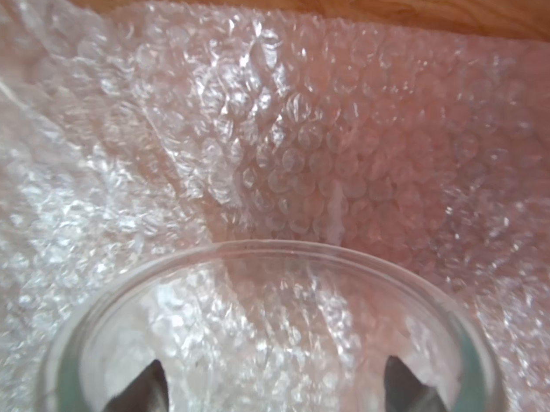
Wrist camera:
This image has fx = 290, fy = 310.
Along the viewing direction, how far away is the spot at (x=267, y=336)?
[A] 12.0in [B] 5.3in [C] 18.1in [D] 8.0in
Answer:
[B]
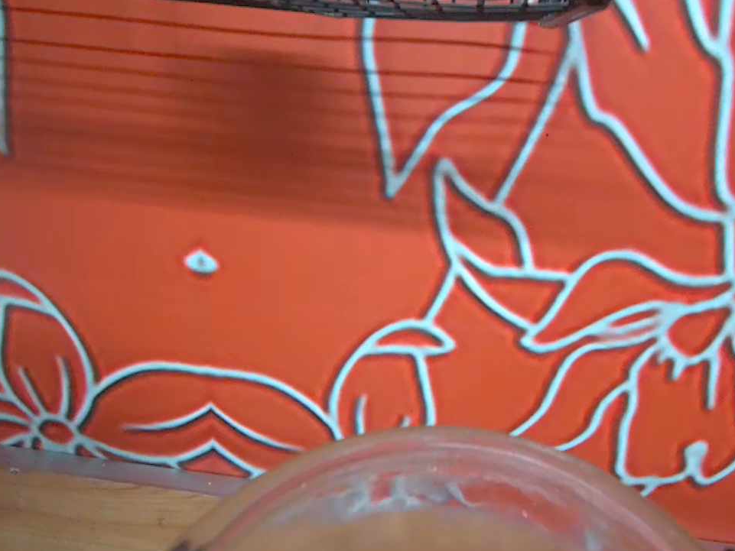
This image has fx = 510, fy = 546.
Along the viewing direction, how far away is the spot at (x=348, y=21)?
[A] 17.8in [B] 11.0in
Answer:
[B]
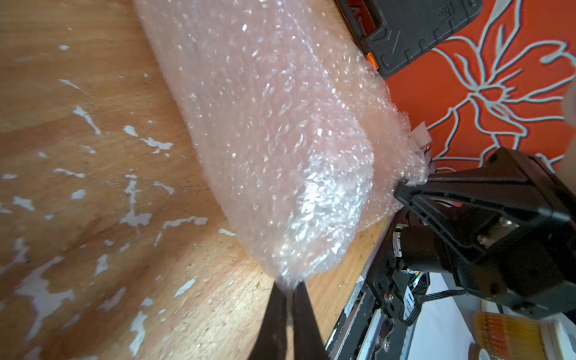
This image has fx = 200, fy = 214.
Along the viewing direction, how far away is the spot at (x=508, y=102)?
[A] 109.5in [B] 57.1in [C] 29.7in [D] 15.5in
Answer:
[D]
